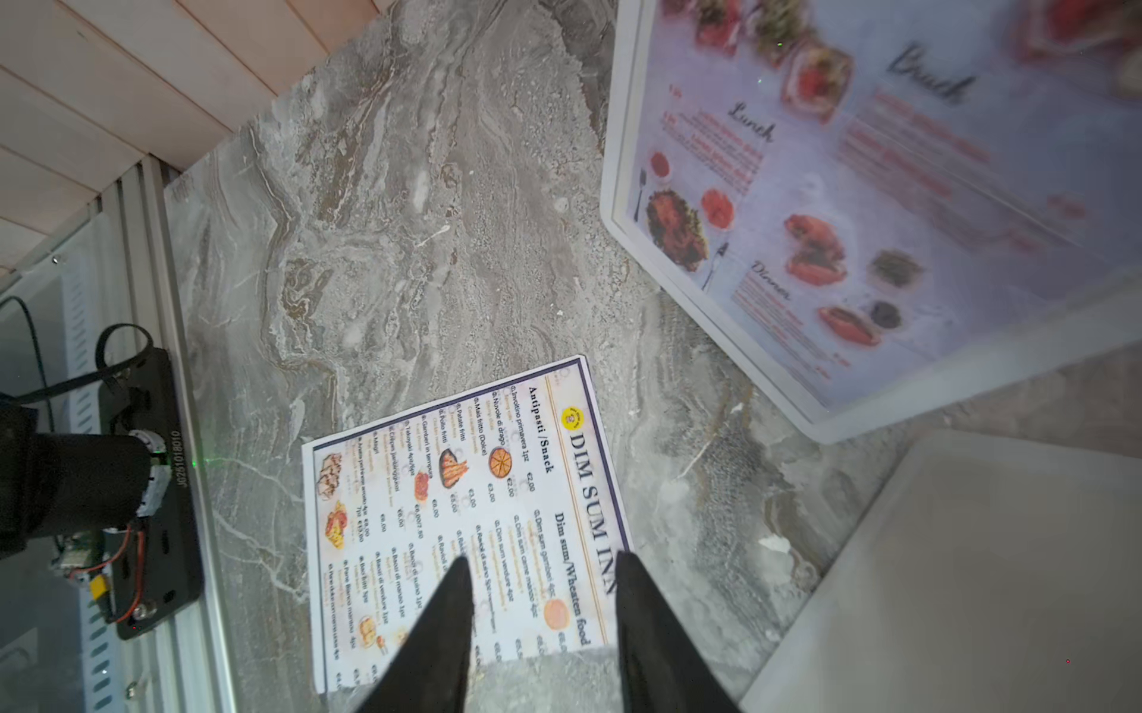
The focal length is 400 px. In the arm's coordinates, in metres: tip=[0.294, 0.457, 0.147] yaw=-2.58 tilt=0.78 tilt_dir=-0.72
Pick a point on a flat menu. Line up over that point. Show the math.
Flat menu: pixel (470, 493)
Spot straight below the gripper: (615, 520)
Error right in the picture ~ -0.086 m
Error up in the picture ~ 0.012 m
Picture right, in the arm's axes = (cos(yaw), sin(yaw)) = (cos(-2.58), sin(-2.58)) = (-0.846, -0.533)
Picture up, in the arm's axes = (-sin(yaw), cos(yaw)) = (0.533, -0.846)
Move = error right * picture right + error up * picture up = -0.086 * (-0.846, -0.533) + 0.012 * (0.533, -0.846) = (0.079, 0.036) m
Goal = tip + move = (0.294, 0.457) + (0.079, 0.036) = (0.373, 0.493) m
Distance to move = sqrt(0.079**2 + 0.036**2) = 0.087 m
Lined up to begin with (within 0.02 m)? 0.087 >= 0.02, so no
